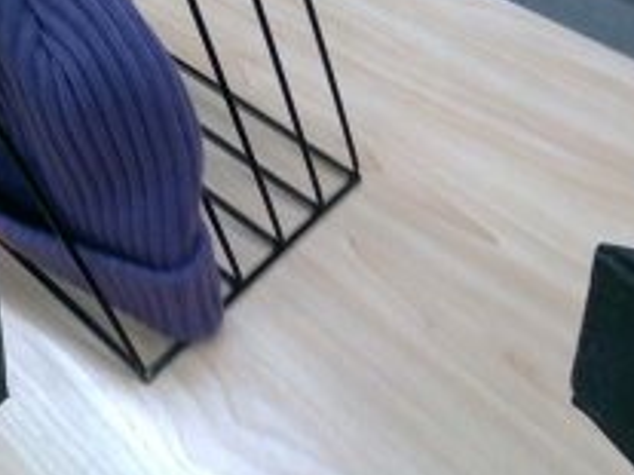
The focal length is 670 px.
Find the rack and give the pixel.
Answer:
(258, 139)

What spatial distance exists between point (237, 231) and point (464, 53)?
0.658 ft

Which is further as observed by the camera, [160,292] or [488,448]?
[488,448]

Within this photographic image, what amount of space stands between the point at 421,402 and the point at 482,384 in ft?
0.10

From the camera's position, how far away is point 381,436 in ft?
0.94

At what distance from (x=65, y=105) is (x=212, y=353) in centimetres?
13.7

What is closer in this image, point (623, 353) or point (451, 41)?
point (623, 353)

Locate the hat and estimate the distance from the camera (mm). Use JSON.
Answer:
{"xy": [44, 105], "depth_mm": 206}

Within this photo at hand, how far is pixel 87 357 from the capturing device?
0.952ft

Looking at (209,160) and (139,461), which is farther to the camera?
(209,160)

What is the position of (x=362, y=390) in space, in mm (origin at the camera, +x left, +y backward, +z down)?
(-19, -298, 67)

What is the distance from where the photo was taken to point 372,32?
17.35 inches

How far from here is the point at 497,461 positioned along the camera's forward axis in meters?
0.29

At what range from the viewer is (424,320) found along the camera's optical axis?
0.32 metres

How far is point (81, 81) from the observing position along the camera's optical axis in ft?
0.66

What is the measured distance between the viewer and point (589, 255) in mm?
355

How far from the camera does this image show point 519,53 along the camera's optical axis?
441 millimetres

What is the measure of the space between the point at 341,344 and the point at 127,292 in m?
0.10

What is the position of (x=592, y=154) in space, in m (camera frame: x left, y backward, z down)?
(-0.153, -0.396, -0.047)
